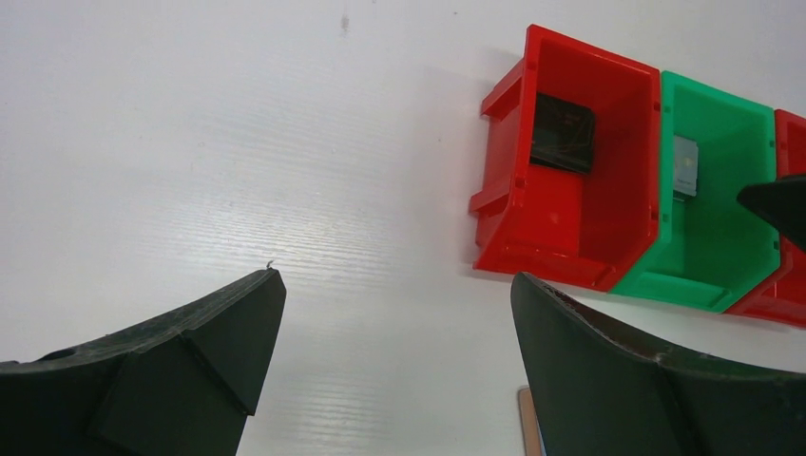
Rotating the image by a half turn, which half holds the green plastic bin at (712, 256), left or right?
Left.
Would shoving the green plastic bin at (712, 256) leftward bring it closer to the middle of the picture?
Yes.
